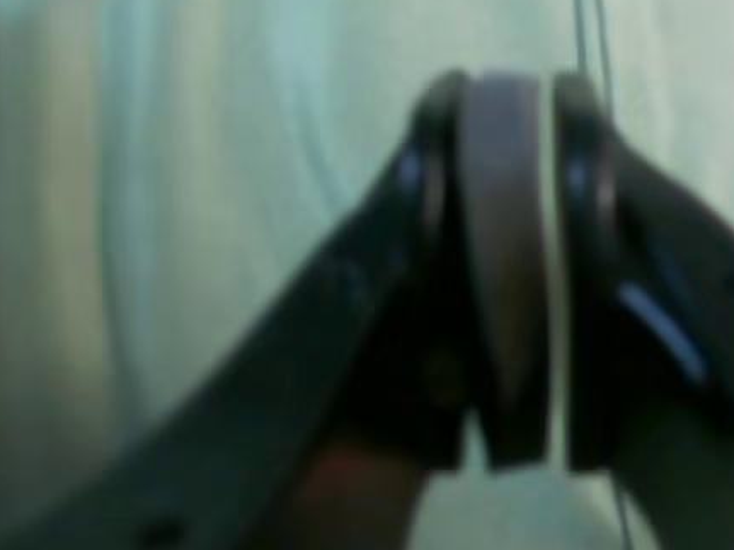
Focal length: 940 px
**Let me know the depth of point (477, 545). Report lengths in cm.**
about 21.5 cm

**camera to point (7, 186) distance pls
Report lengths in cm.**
about 24.1 cm

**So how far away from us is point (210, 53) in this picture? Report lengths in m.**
about 0.244 m

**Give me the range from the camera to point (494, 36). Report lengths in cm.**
about 23.9 cm

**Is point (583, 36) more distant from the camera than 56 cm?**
no

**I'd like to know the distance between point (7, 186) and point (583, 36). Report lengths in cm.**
about 14.6 cm

